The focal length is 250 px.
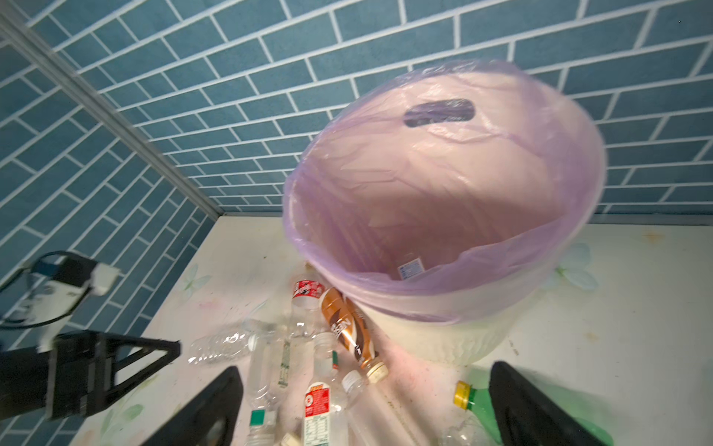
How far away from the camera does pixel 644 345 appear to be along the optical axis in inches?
13.35

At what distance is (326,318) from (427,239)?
0.234 meters

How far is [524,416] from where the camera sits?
0.067m

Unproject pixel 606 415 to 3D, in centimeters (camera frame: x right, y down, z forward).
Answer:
(30.7, 21.3, 31.4)

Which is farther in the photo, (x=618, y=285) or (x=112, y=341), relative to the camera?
(x=618, y=285)

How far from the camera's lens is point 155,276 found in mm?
714

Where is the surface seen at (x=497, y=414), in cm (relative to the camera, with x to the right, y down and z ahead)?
(4.5, 5.6, 8.4)

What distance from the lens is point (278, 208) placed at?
2.531 feet

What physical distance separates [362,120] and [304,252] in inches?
7.73

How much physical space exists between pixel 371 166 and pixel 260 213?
0.539 m

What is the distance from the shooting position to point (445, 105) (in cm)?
30.5

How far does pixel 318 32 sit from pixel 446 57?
18.2 cm

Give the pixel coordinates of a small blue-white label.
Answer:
(410, 268)

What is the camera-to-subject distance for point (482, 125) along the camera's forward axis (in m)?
0.299

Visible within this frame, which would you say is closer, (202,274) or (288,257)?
(288,257)

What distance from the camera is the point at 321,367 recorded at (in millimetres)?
416

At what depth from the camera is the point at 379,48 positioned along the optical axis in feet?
1.160

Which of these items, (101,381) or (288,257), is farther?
(288,257)
